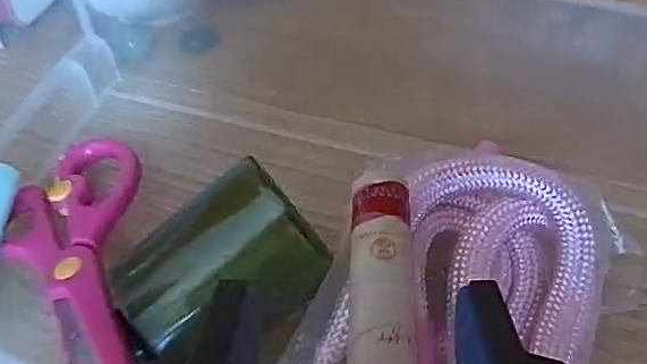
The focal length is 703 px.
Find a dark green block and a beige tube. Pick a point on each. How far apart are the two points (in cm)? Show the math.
Dark green block: pixel (217, 253), depth ≈ 17.2 cm
Beige tube: pixel (382, 355), depth ≈ 15.1 cm
Offset in the image plane ≈ 4.5 cm
Depth offset = 17.2 - 15.1 = 2.1 cm
Total distance = √(offset in the image plane² + depth offset²) = √(4.5² + 2.1²) = 5.0 cm
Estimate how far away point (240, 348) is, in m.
0.100
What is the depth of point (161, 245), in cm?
18.0
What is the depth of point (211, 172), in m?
0.253
